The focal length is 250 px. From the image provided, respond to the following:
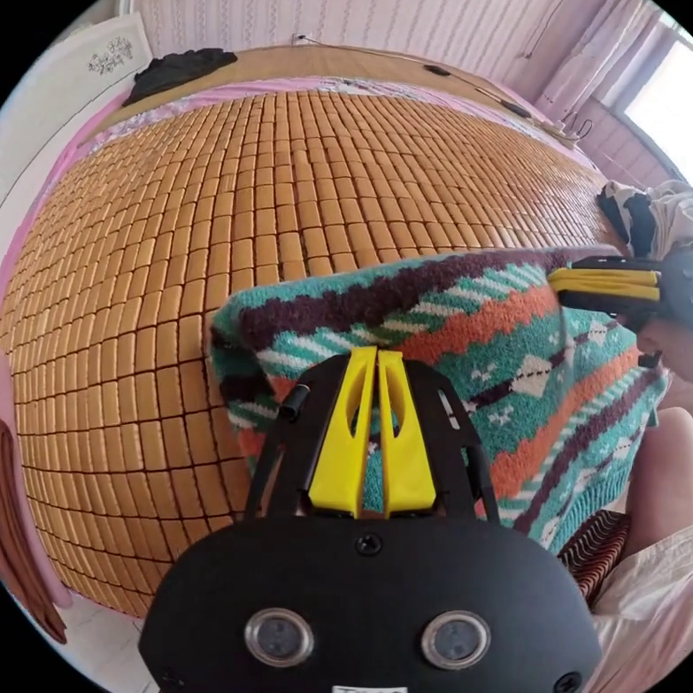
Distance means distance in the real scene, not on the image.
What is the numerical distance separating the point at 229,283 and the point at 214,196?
0.148 meters

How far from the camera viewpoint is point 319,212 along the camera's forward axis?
26.8 centimetres

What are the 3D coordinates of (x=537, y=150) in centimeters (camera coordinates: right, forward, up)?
(57.7, 48.8, 63.2)

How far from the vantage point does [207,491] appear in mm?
167

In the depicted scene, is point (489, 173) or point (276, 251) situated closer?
point (276, 251)

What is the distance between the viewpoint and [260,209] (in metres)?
0.262

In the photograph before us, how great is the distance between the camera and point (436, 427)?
7.8cm

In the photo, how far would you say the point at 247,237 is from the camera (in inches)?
9.69

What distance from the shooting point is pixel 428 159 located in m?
0.342

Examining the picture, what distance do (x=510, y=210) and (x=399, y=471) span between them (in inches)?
17.60

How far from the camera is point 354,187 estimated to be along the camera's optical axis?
11.46 inches

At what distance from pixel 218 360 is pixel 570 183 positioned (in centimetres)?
93.0

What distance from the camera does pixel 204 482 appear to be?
0.169 meters

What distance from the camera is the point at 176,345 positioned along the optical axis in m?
0.203

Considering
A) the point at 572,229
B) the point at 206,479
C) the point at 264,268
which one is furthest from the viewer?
the point at 572,229

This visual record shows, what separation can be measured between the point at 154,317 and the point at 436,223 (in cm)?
33.8

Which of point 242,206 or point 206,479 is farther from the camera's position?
point 242,206

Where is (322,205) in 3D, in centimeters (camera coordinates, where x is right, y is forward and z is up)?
(-3.1, 26.9, 16.5)

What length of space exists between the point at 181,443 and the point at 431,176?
1.498 feet

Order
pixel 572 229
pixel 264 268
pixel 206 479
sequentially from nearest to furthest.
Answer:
pixel 206 479 < pixel 264 268 < pixel 572 229

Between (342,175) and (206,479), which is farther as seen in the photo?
(342,175)

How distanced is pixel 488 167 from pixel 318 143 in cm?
33.1

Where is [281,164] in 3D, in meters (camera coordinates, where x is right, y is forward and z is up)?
(-0.098, 0.293, 0.253)
